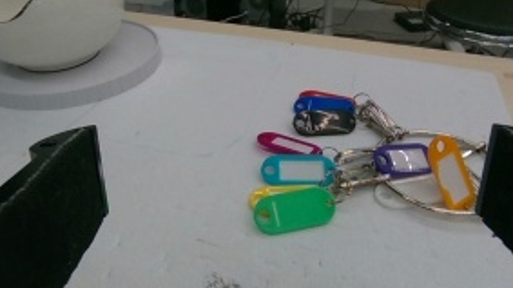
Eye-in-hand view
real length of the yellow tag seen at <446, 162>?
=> 4.5 centimeters
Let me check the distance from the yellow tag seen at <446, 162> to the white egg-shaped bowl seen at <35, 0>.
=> 29.7 centimeters
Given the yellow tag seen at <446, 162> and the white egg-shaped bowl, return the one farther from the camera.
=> the white egg-shaped bowl
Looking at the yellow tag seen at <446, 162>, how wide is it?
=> 1.9 centimeters
